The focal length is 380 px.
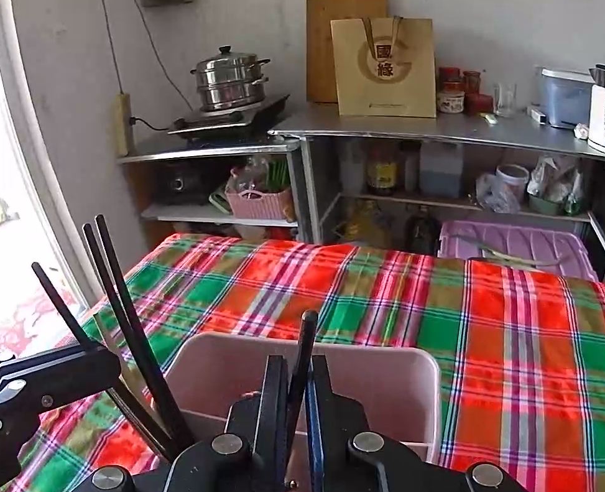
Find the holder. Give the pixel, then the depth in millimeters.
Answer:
(357,371), 207 millimeters

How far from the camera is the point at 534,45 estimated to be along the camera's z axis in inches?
41.25

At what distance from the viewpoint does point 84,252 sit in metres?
1.257

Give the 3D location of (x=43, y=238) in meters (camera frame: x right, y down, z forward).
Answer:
(-0.997, -0.045, 1.231)

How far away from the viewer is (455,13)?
1.107m

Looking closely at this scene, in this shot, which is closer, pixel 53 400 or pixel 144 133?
pixel 53 400

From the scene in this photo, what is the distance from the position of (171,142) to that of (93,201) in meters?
0.364

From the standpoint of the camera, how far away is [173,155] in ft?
4.020

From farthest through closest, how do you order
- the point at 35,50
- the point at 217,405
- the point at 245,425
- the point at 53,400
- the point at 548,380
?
1. the point at 35,50
2. the point at 548,380
3. the point at 217,405
4. the point at 53,400
5. the point at 245,425

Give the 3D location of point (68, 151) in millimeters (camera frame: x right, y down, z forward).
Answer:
(-804, -341, 1115)

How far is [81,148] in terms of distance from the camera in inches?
45.88

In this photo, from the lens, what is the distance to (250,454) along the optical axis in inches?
2.91

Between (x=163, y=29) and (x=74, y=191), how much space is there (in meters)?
0.805

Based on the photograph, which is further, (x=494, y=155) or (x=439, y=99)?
(x=494, y=155)

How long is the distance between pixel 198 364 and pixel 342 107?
43.35 inches

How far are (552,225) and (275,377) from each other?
4.715 ft

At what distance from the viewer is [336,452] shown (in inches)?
3.01

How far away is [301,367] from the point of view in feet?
0.360
